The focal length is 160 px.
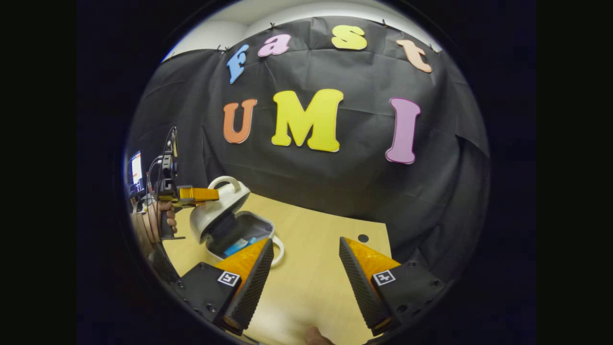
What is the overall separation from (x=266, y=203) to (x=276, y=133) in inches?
18.58

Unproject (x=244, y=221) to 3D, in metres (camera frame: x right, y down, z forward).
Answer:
(-0.311, 0.255, 0.657)

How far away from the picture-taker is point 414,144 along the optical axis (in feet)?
1.901

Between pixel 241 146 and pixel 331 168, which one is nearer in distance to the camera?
pixel 331 168

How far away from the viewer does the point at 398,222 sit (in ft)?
2.461

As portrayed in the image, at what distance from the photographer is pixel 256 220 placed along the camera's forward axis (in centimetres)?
64.8

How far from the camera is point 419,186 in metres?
0.650

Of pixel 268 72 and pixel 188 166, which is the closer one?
pixel 268 72

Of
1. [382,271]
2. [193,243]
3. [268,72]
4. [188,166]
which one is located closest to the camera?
[382,271]

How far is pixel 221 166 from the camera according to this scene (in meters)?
1.073

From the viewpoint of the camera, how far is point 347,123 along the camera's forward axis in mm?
631

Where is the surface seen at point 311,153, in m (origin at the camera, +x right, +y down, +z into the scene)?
(0.015, -0.121, 0.735)

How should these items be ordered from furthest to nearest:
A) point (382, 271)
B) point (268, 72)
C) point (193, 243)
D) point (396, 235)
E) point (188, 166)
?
point (188, 166) → point (396, 235) → point (268, 72) → point (193, 243) → point (382, 271)

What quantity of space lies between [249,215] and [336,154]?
54.0cm

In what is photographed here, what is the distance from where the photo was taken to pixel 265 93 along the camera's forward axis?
2.428 ft

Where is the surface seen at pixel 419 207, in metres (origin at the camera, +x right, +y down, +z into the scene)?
(0.654, 0.218, 0.688)

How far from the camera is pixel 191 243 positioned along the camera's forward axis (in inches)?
17.90

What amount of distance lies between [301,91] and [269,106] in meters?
0.218

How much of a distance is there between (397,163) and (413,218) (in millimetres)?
428

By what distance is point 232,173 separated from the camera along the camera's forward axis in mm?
1026

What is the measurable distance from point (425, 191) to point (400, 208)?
0.634ft

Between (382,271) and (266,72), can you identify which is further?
(266,72)

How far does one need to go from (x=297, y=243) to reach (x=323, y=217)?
264 mm
